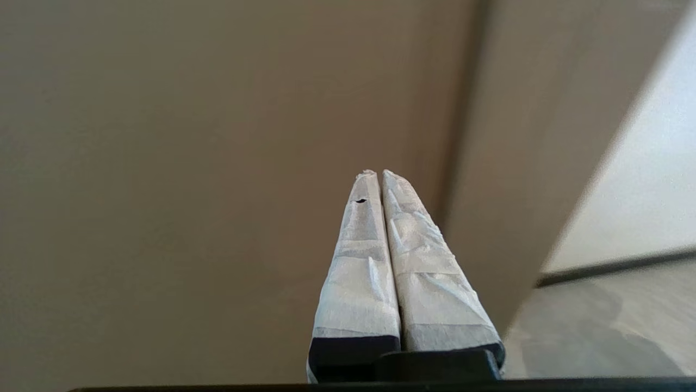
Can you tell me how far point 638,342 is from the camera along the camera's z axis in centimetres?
76.3

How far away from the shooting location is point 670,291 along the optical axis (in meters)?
0.851

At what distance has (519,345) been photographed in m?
0.766

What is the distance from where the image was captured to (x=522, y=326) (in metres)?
0.800

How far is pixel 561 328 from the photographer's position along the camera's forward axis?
791 mm

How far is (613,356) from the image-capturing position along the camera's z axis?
74.3 cm

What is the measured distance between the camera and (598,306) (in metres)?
0.826

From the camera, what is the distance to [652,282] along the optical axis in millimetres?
868

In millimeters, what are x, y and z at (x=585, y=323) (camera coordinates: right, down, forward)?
(536, 273, 798)

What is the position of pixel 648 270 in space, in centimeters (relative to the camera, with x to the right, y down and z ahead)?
(76.2, 17.3, 89.5)

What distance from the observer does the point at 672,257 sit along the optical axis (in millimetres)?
926

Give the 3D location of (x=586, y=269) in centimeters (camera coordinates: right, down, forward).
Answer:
(61.2, 17.2, 90.4)
